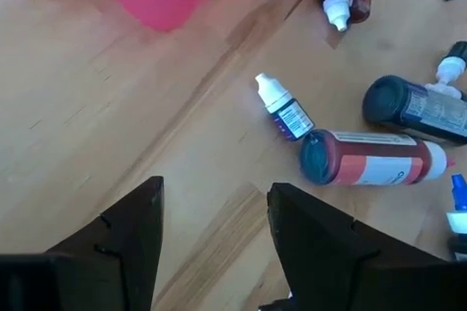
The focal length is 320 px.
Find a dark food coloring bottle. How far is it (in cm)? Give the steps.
Position in the image: (291, 118)
Edges: (258, 75), (304, 135)
Span in the image = √((304 − 258)² + (135 − 75)²) = 76 px
Real span ≈ 4.8 cm
Depth = focal length × real span / span in the image = 320 × 4.8 / 76 = 20.2 cm
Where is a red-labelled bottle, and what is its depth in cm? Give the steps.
Position in the image: (347, 158)
Edges: (376, 185), (378, 134)
Span in the image = √((378 − 376)² + (185 − 134)²) = 51 px
Real span ≈ 3.1 cm
Depth = focal length × real span / span in the image = 320 × 3.1 / 51 = 19.5 cm
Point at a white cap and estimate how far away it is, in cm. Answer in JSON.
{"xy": [338, 3], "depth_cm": 23.6}
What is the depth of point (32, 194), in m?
0.16
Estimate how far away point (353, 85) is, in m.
0.24
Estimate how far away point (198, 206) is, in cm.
18.4
